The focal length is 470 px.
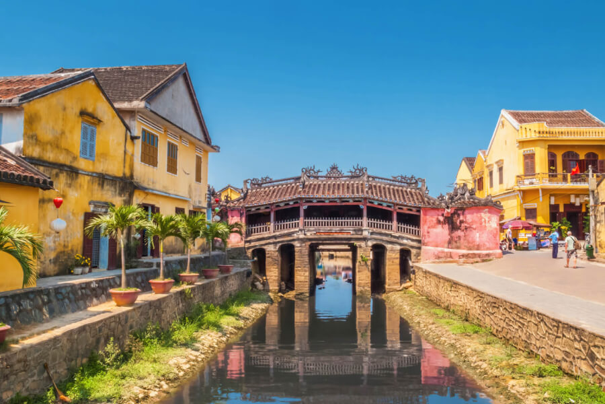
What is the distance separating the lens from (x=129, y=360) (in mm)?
9688

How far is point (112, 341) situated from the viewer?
9.15 meters

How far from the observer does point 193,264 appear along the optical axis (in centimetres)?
1741

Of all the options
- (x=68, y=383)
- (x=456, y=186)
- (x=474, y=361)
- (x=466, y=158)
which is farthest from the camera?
(x=466, y=158)

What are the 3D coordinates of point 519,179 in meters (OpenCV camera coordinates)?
(13.66, -1.41, 29.55)

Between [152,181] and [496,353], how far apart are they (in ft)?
39.7

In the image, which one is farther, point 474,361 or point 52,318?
point 474,361

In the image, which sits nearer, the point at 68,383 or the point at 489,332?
the point at 68,383

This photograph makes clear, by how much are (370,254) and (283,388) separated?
15689mm

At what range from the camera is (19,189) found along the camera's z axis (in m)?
8.72

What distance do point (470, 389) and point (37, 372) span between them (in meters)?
7.91

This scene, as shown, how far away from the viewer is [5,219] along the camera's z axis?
8.52 meters

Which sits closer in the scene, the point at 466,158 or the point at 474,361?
the point at 474,361

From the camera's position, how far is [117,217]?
34.6 ft

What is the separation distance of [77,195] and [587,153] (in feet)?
96.4

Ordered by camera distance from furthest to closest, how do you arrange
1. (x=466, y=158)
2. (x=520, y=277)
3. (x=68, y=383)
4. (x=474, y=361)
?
(x=466, y=158) → (x=520, y=277) → (x=474, y=361) → (x=68, y=383)

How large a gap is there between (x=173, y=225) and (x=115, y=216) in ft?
8.72

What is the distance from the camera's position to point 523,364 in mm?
9664

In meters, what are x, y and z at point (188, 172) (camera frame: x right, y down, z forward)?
(-4.87, -1.28, 20.09)

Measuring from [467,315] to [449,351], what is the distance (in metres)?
2.67

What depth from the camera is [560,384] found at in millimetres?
8234

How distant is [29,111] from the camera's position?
10500mm

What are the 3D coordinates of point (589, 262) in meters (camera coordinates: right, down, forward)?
(11.62, 2.43, 19.02)
